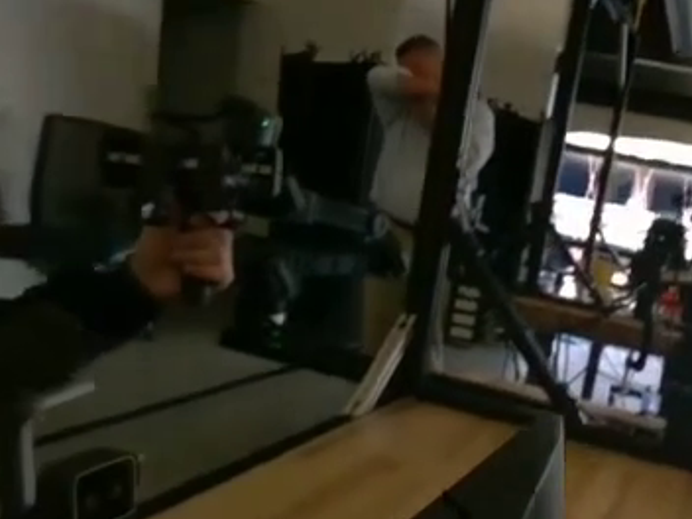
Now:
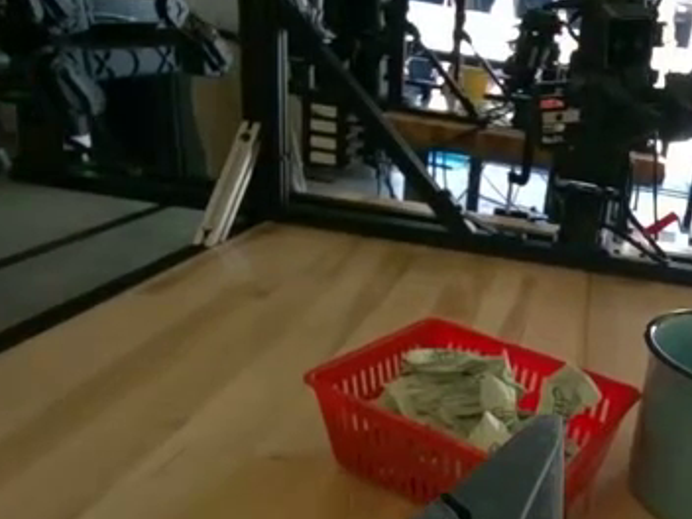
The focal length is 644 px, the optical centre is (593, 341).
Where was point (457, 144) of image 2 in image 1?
[581, 329]
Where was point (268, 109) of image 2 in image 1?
[424, 305]
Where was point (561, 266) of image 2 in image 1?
[665, 464]
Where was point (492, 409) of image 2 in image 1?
out of view
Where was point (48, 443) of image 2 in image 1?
out of view
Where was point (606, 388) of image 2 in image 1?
out of view
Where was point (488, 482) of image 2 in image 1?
on the gripper
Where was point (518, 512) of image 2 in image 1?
on the gripper
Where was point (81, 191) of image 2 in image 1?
[268, 359]
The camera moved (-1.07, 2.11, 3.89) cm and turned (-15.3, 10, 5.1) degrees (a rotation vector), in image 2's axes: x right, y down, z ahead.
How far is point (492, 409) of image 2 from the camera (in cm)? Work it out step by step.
Match in image 1: out of view, so can't triangulate
Estimated depth ~ 31.9 cm
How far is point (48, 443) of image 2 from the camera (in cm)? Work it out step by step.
Match in image 1: out of view, so can't triangulate
Estimated depth ~ 32.6 cm
